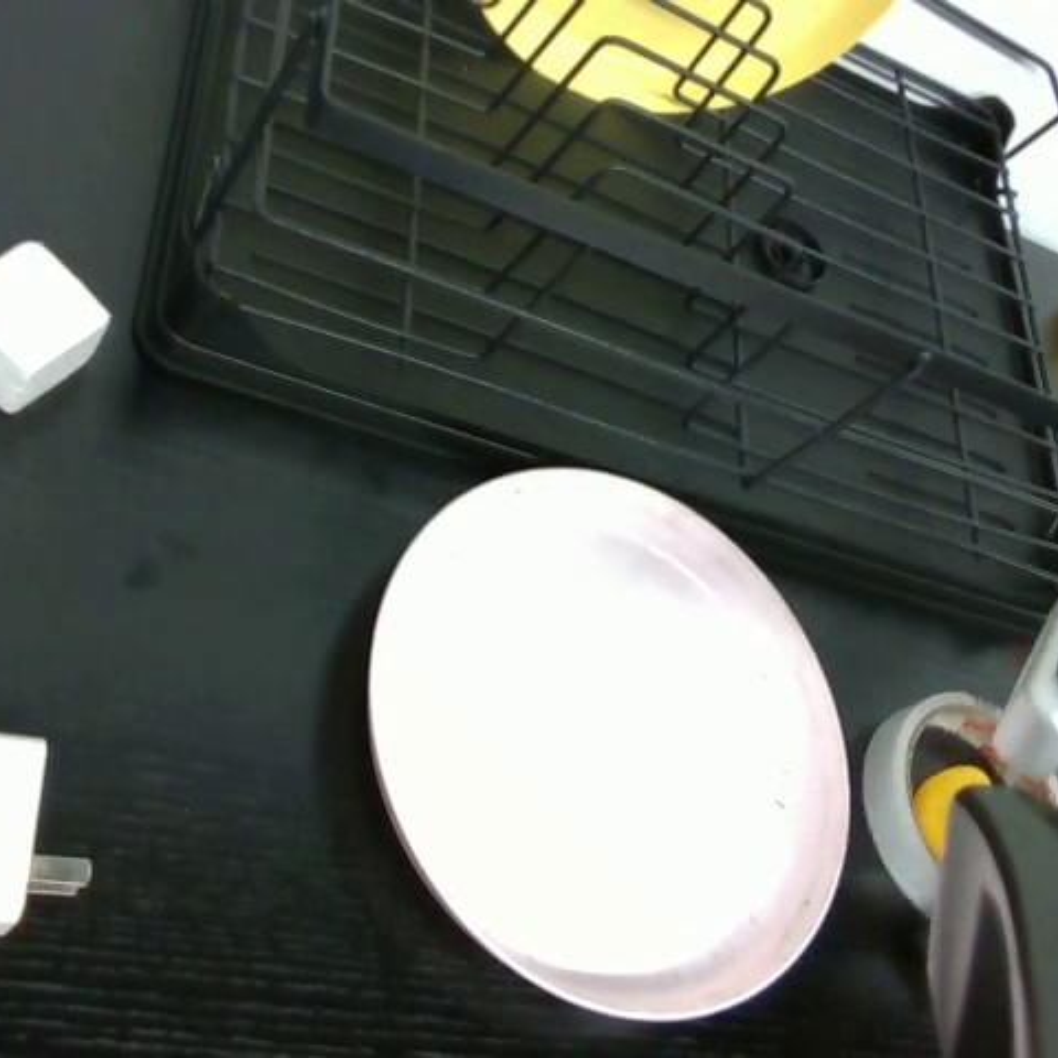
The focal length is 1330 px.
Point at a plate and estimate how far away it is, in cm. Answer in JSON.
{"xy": [609, 748], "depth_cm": 47.6}
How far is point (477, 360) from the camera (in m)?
0.512
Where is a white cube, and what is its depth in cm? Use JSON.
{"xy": [20, 320], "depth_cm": 41.1}
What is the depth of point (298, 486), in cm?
46.8
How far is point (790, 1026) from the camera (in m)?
0.466
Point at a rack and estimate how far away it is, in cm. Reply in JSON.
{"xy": [585, 307], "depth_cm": 55.9}
